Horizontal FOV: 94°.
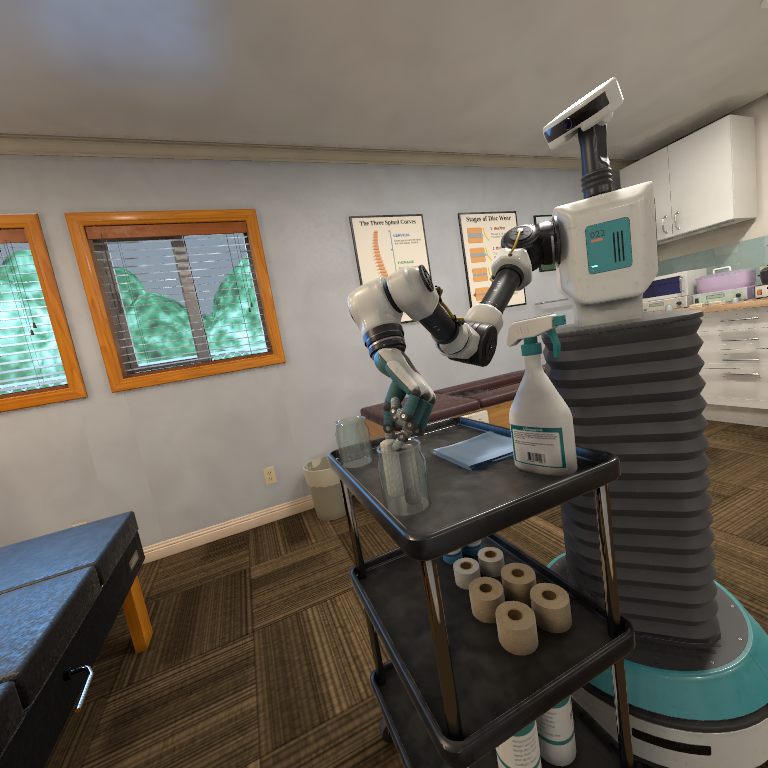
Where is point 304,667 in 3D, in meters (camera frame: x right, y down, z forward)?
(-0.276, 0.985, 1.237)

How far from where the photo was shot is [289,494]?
242.1 centimetres

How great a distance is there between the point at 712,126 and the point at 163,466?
4.492 metres

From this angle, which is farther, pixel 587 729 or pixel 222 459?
pixel 222 459

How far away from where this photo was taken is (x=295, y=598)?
5.228ft

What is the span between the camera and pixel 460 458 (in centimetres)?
72.8

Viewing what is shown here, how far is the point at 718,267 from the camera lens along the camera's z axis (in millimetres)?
3030

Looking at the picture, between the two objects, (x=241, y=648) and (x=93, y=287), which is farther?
(x=93, y=287)

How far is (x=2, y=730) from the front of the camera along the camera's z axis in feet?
2.230

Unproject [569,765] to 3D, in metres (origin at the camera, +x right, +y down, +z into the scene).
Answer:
(0.373, 0.767, 0.716)

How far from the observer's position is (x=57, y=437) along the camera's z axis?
1.934m

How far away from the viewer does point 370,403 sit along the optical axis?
2.607m

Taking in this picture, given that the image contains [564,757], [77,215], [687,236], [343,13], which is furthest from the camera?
[687,236]

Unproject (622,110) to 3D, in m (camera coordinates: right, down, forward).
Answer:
(1.666, -1.911, 2.488)

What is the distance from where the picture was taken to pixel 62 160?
187.8 centimetres

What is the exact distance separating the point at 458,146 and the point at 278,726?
3.274 m

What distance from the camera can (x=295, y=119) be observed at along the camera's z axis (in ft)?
6.568

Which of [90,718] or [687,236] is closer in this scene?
[90,718]

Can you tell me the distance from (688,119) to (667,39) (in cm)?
131.7

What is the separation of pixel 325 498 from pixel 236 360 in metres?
1.031

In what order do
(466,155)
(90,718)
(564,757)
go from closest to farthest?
(564,757)
(90,718)
(466,155)

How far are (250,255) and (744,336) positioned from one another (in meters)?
3.477

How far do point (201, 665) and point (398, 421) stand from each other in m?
1.448
